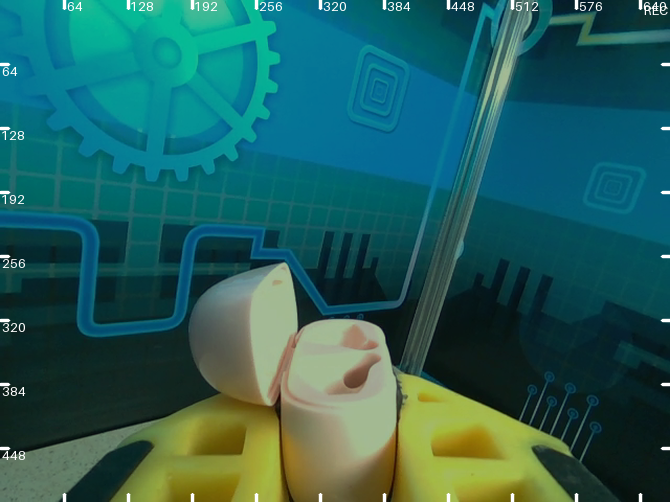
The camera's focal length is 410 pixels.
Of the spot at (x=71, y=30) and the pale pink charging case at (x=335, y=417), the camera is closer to the pale pink charging case at (x=335, y=417).
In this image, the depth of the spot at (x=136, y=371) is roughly 549 millimeters.
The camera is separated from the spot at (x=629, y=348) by 637 millimeters.
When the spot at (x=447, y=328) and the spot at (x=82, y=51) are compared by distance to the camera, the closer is the spot at (x=82, y=51).
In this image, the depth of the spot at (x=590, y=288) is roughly 681 millimeters.
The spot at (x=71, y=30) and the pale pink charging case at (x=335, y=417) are 490 millimeters apart.
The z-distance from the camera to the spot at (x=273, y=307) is 81 millimeters.
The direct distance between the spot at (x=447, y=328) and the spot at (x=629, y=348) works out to 338 millimeters.
